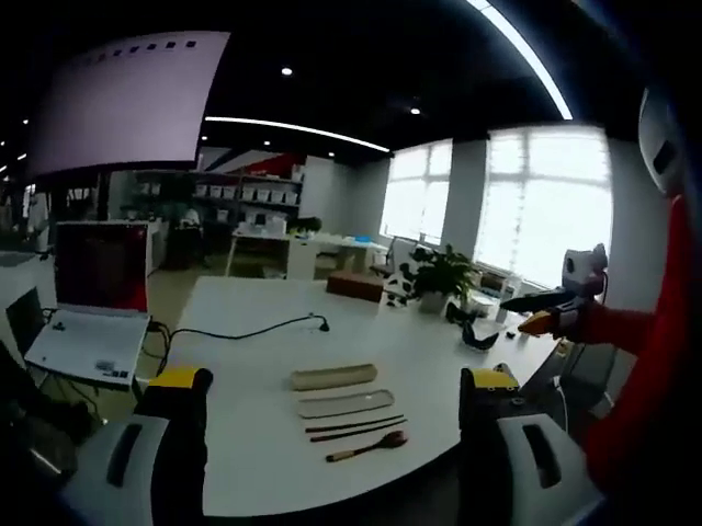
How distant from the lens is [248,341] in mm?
671

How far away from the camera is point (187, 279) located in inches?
120.85

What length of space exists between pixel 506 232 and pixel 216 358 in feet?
9.654

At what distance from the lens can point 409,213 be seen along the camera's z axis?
13.521 feet

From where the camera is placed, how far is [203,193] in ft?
16.391

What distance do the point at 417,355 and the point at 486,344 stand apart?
0.329 meters

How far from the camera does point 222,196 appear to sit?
203.61 inches

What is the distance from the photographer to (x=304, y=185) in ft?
19.239

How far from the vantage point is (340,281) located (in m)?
1.248

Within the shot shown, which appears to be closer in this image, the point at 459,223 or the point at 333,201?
the point at 459,223

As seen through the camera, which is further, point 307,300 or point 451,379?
point 307,300

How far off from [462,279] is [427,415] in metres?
0.807

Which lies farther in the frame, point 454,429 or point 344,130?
point 344,130

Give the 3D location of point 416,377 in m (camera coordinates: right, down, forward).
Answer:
(0.222, 0.337, 0.612)

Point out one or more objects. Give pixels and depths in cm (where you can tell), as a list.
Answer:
- black cable (239, 335)
- flat grey tray (346, 404): 48.0 cm
- white table (242, 438): 32.6 cm
- red sleeve (641, 339)
- wooden spoon (393, 439): 36.6 cm
- potted plant (441, 287): 111.6 cm

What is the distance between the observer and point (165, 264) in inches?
137.32

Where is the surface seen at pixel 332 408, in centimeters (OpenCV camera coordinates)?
(-2.1, 33.2, 46.5)

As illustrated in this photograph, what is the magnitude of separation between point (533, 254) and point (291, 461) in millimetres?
2753
